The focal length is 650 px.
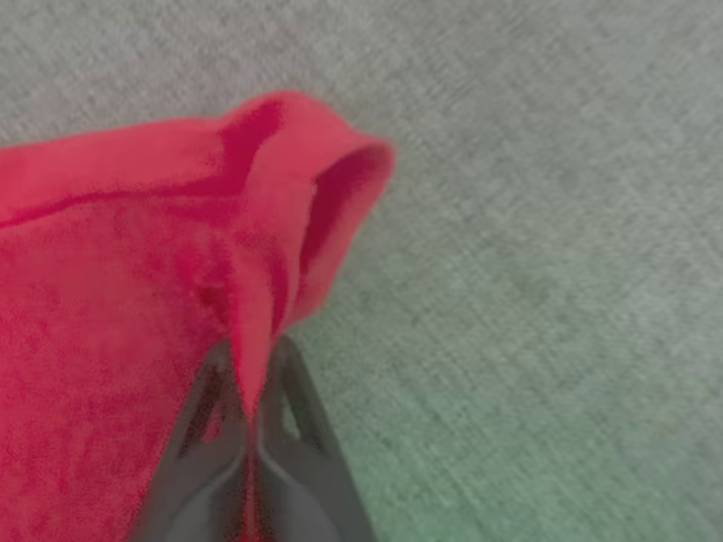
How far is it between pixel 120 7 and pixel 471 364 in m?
0.086

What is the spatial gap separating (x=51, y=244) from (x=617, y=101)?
0.342 feet

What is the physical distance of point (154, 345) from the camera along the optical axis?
0.096m

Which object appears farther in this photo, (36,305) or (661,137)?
(661,137)

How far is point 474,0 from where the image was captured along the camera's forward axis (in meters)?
0.123

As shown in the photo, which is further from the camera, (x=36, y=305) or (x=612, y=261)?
(x=612, y=261)

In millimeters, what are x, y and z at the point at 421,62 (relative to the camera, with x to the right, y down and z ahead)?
(11, -37, 118)

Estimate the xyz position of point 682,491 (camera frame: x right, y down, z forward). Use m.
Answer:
(0.054, 0.038, 0.124)

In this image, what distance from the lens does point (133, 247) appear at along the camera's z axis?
0.315 feet

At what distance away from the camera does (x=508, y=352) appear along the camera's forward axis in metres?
0.117

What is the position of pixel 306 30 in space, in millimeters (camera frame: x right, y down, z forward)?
(-10, -42, 113)

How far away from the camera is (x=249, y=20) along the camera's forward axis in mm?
110

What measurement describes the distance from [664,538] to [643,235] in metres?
0.052

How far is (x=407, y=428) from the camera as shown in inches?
4.37

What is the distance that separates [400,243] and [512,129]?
3.0cm

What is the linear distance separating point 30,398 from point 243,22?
7.2 centimetres

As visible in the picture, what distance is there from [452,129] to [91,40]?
0.065 meters

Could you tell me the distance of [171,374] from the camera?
97 mm

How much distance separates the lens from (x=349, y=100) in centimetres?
11.3

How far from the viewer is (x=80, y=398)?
9.3cm

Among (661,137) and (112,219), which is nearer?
(112,219)
